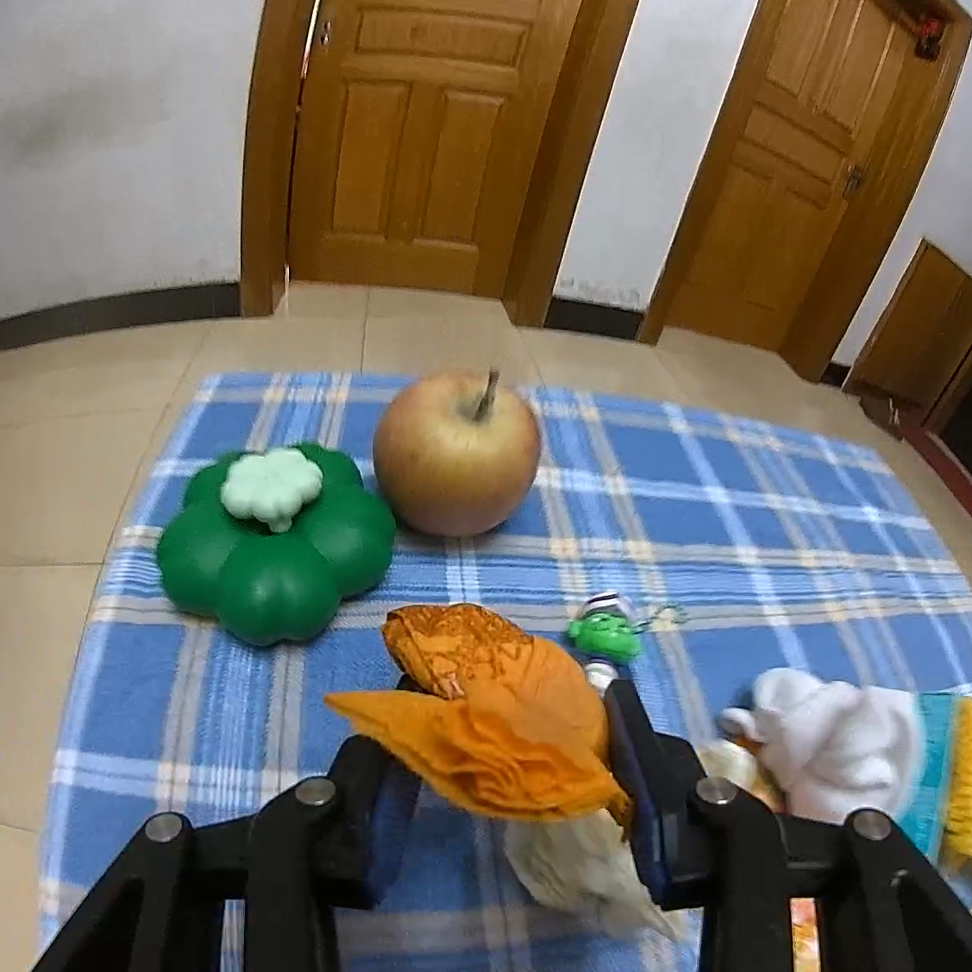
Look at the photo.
If a sheet slid horizontally across the camera's lens and covered the green flower-shaped toy at x=272, y=586 before the apple at x=454, y=450, which side did it come in from, right or left?
a) left b) right
-> a)
To avoid crossing, the arm entering from the image's left edge should take which object, the green flower-shaped toy at x=272, y=586 or the apple at x=454, y=450?
a) the apple b) the green flower-shaped toy
-> b)
